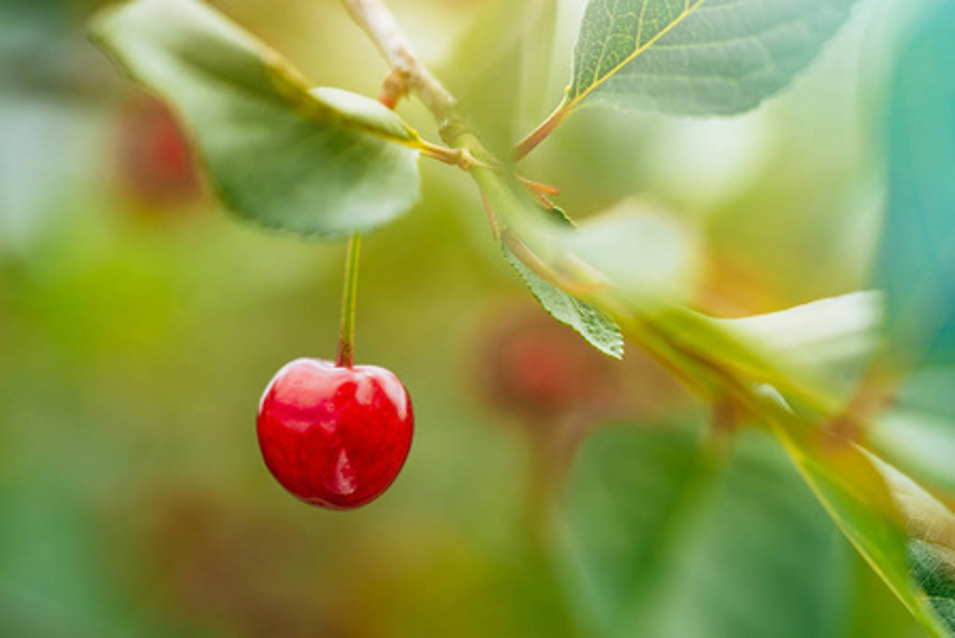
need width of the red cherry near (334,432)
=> 2.1 centimeters
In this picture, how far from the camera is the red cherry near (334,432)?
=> 21.2 centimeters
